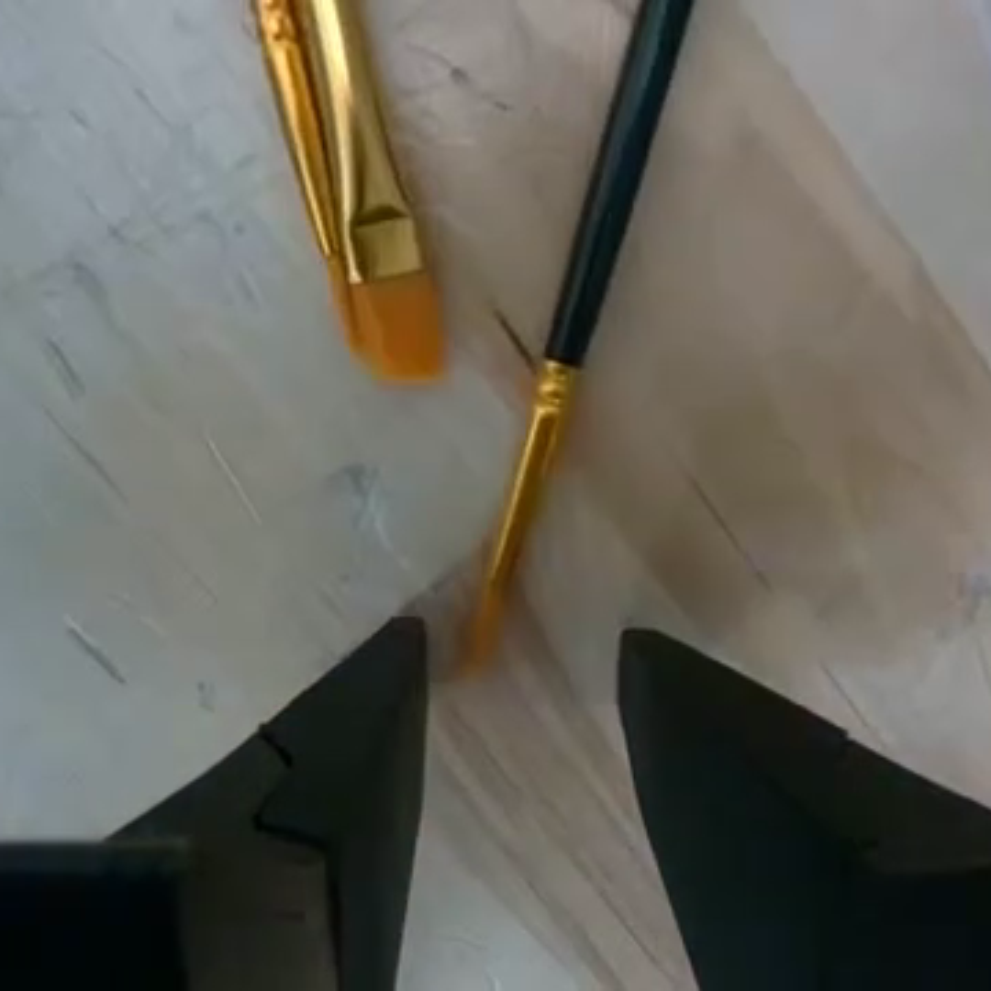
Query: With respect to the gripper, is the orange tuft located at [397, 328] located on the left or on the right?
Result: In this image, the orange tuft located at [397, 328] sits on the gripper's left.
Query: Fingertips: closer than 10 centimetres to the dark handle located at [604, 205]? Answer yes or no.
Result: Yes
